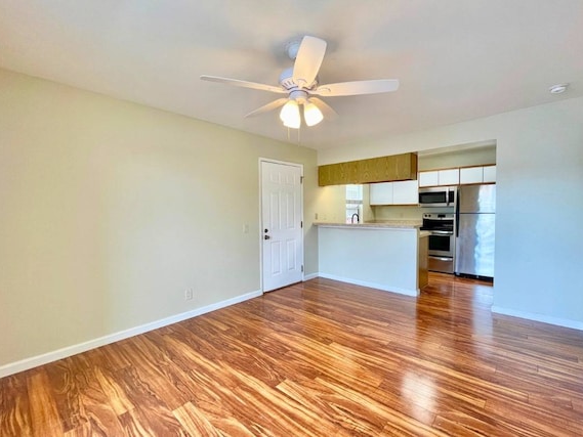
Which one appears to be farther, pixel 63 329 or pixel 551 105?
pixel 551 105

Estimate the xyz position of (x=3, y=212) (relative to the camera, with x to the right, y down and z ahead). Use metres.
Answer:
(-2.25, -0.05, 2.16)

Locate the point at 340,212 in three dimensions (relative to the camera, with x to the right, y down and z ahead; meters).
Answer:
(1.02, -0.13, 5.79)

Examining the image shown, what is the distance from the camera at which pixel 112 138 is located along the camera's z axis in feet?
8.91

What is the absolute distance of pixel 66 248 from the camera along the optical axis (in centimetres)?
246

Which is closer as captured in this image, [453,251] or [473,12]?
[473,12]

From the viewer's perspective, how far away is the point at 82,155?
254cm

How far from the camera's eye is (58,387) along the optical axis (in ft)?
6.74

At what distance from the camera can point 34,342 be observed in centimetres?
231

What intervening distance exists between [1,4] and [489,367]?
4.01 metres

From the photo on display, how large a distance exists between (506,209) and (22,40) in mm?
4634

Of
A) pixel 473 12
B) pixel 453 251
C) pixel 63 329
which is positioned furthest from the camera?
pixel 453 251

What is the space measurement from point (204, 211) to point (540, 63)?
11.3 feet

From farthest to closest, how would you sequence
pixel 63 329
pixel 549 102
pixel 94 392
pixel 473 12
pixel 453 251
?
pixel 453 251 → pixel 549 102 → pixel 63 329 → pixel 94 392 → pixel 473 12

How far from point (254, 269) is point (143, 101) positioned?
8.26 feet

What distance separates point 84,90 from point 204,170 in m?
1.36

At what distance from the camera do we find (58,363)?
7.74 ft

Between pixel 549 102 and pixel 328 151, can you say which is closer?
pixel 549 102

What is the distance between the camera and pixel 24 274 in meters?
2.26

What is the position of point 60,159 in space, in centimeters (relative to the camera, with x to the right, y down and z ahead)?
(-201, -52, 242)

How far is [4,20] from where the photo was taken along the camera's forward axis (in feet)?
5.31

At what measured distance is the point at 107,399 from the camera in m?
1.93

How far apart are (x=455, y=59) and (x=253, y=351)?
2.90 meters
